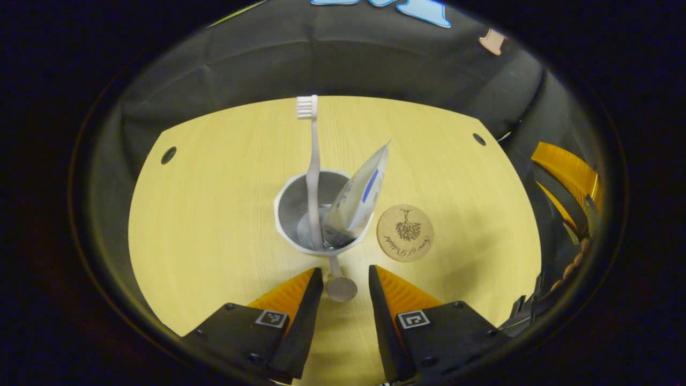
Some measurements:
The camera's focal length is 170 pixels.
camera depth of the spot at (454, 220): 10.4 inches
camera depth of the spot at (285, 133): 12.3 inches
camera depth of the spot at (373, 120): 14.1 inches
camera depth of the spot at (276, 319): 2.4 inches
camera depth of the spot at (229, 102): 14.9 inches
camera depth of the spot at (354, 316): 7.0 inches
